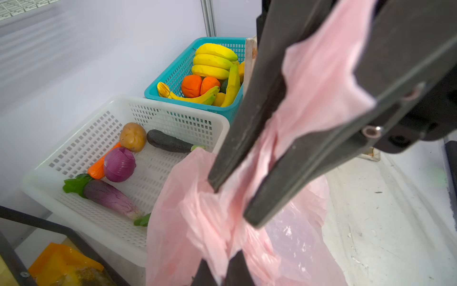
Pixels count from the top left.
Carrying the onion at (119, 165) to the pink bag at (213, 230) means a horizontal move to the right in the frame.
toward the pink bag at (213, 230), the camera-relative depth direction for the onion: closer
The vertical direction in the image that takes the gripper toward the pink bag at (213, 230) is up.
